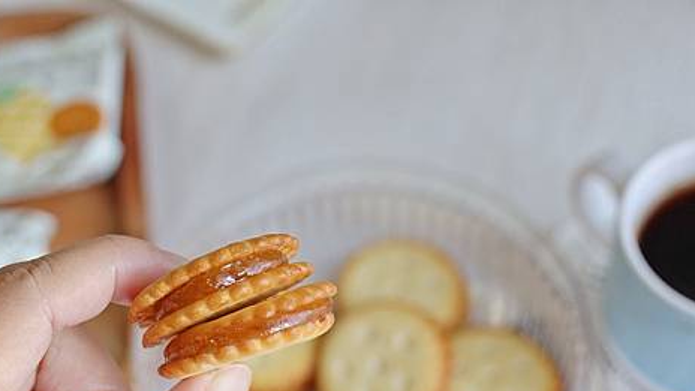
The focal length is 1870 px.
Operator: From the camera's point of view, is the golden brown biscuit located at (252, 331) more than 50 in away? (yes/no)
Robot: No
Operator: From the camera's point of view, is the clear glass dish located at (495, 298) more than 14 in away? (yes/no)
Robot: Yes
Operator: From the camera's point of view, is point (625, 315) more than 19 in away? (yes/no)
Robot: Yes
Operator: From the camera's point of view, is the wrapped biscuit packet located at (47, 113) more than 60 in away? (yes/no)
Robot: No
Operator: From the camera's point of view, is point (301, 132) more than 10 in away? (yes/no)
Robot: Yes
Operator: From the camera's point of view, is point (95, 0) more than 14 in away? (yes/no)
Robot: Yes
